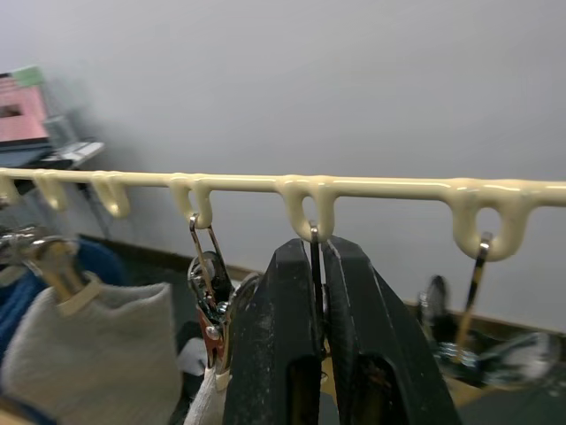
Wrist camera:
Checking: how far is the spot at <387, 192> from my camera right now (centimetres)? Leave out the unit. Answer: 9.5
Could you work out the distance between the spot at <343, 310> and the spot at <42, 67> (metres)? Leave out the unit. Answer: 1.219
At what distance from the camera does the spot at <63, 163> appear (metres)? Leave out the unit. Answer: 0.889
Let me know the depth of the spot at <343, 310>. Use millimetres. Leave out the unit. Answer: 70
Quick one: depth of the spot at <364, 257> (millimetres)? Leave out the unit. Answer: 82
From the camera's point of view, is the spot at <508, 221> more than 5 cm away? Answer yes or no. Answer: Yes
